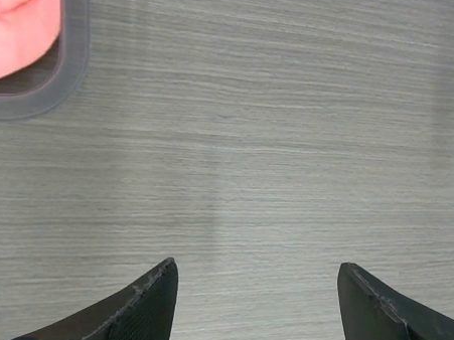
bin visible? Yes
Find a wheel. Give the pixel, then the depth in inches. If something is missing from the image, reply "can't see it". can't see it
